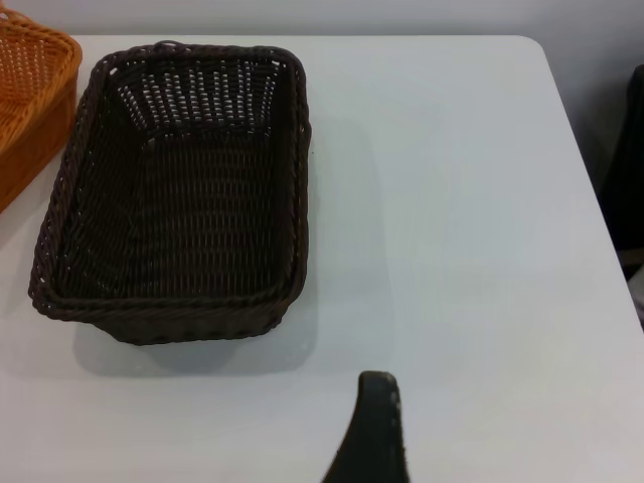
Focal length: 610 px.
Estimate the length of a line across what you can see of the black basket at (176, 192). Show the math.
True size ≈ 19.6 cm
Edge pixels: (53, 187), (307, 202)
Apparent size = √((307 − 53)² + (202 − 187)²) = 254 px
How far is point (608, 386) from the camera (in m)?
0.48
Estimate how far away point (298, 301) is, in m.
0.52
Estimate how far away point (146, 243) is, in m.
0.55
